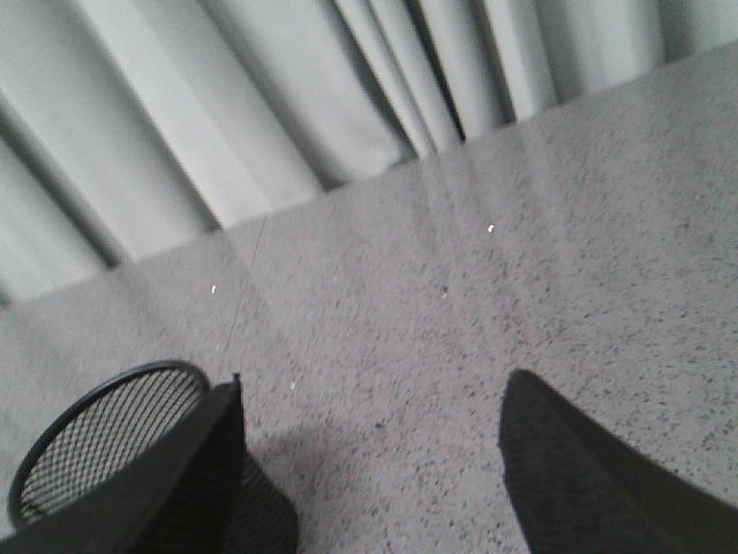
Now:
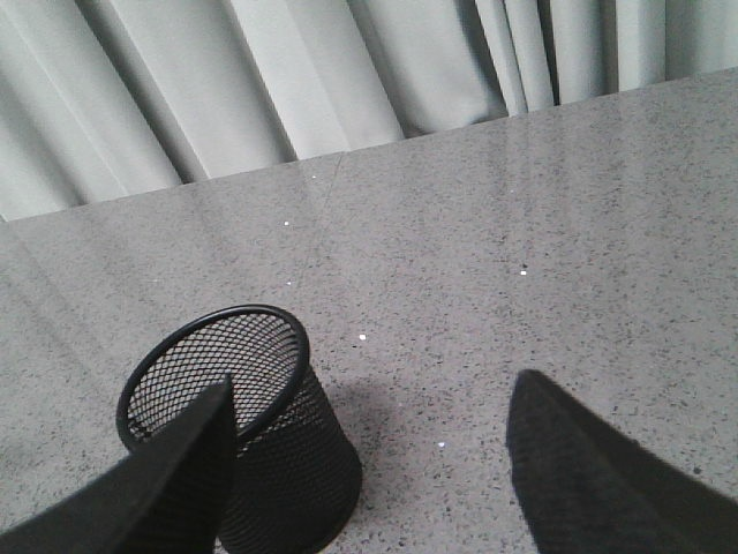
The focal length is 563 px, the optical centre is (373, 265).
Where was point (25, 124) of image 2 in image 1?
out of view
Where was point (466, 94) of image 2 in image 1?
[376, 143]
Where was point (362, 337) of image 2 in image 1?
[292, 386]
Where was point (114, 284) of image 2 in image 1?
[37, 379]
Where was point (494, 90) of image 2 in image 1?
[401, 136]
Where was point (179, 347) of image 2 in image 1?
[80, 420]
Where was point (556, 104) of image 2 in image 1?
[461, 139]
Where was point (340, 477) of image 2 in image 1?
[270, 531]
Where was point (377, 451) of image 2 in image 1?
[313, 499]
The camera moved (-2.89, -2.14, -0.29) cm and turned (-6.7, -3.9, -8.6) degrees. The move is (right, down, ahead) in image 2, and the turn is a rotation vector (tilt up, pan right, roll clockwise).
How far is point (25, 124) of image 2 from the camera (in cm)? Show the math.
In image 1: out of view, so can't triangulate
Depth ≈ 69.9 cm
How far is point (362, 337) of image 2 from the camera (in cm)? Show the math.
In image 1: (292, 386)
Lens distortion: small
Corrected for the turn = (292, 386) rotated by (6.7, 3.9, 8.6) degrees = (320, 308)
Parallax in x = 320 − 362 = -42 px
Pixels from centre = 320 − 373 = -53 px
Depth = (focal length × move right − pixels from centre × move ahead) / parallax = (563 × (-2.89) − (-53) × (-0.29)) / (-42) = (-1627.07 − 15.37) / (-42) = -1642.44 / (-42) = 39.1 cm
